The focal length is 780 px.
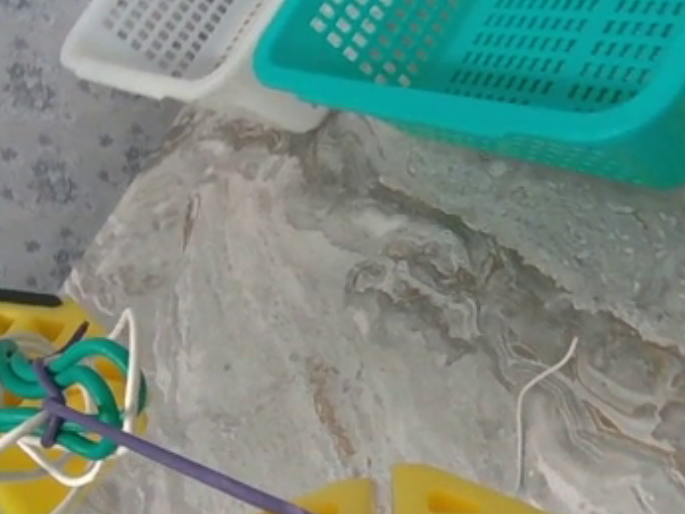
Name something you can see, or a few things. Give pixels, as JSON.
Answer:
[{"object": "purple cable", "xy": [227, 489]}]

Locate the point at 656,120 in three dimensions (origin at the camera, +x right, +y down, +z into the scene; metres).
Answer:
(0.109, -0.047, 0.260)

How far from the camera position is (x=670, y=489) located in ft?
0.986

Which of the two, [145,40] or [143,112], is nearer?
[145,40]

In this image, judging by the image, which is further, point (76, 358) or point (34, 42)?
point (34, 42)

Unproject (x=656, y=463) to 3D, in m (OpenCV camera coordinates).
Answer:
(0.126, 0.083, 0.308)

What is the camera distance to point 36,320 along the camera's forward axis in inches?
8.29

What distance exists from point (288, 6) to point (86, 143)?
34.2 centimetres

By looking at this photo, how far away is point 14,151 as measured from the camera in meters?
0.681

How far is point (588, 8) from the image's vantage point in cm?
44.1

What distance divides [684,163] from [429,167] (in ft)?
0.535

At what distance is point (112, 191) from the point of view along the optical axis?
2.443 ft

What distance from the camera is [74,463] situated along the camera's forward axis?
0.187 metres

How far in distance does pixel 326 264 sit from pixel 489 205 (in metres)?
0.112

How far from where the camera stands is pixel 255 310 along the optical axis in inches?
19.75

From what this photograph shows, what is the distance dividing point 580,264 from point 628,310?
36 millimetres

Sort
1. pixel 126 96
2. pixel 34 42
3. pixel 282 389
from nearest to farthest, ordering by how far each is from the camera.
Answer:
pixel 282 389 → pixel 34 42 → pixel 126 96

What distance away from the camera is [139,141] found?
2.461ft
